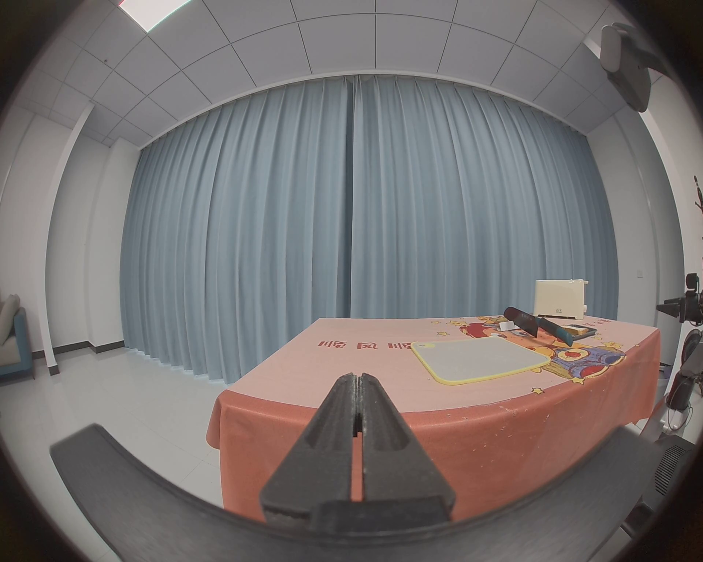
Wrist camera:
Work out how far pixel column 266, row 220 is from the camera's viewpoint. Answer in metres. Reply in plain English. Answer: 1.31 m from the camera.
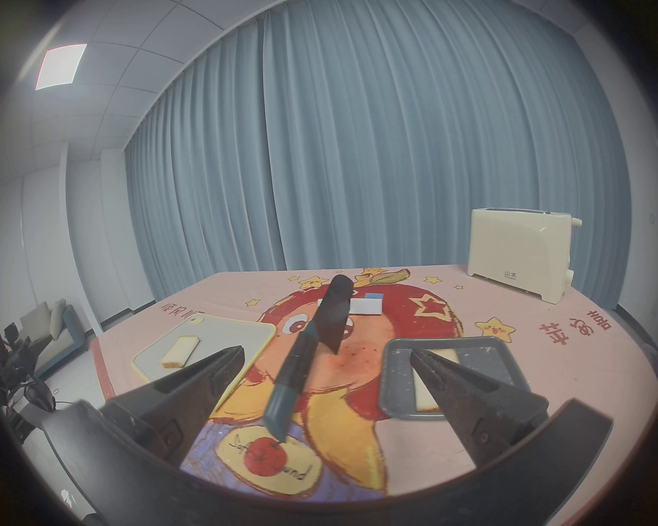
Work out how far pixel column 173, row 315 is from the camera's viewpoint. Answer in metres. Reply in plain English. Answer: 0.38 m from the camera.
